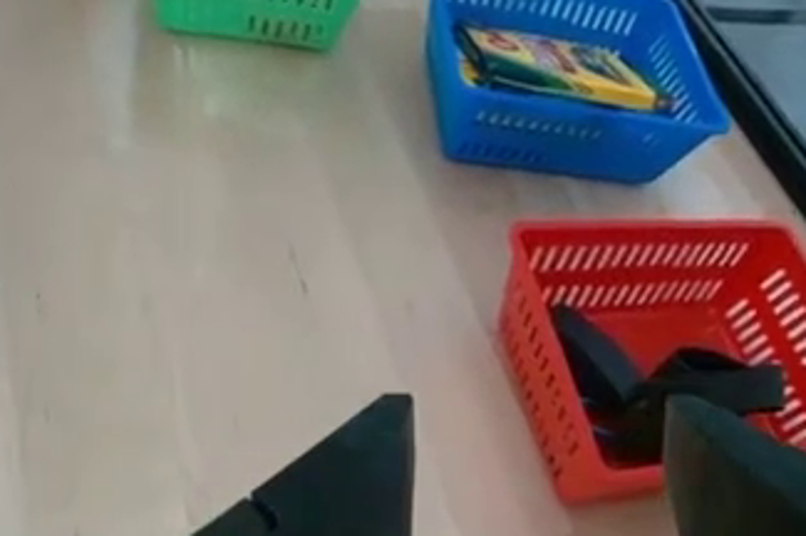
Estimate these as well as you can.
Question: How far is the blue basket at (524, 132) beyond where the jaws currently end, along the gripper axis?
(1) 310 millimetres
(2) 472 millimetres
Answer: (1)

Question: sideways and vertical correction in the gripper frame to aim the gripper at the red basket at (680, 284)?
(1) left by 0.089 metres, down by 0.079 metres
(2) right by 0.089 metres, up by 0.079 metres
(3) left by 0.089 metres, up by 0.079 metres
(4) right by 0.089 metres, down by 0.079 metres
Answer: (4)

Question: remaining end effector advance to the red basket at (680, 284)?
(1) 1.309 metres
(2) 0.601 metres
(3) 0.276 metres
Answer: (3)

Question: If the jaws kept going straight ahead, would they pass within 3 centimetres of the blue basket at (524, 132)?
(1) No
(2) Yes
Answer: (2)

